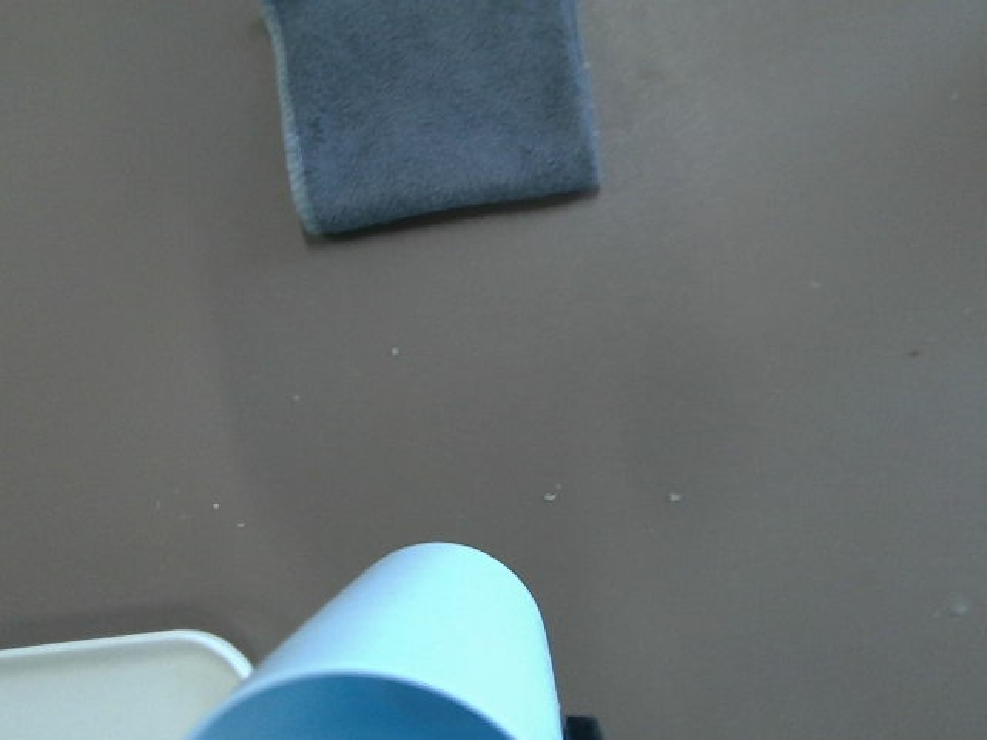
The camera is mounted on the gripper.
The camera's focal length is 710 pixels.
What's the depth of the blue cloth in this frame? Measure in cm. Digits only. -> 28.9
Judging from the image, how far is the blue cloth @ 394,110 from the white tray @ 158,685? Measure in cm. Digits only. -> 24.8
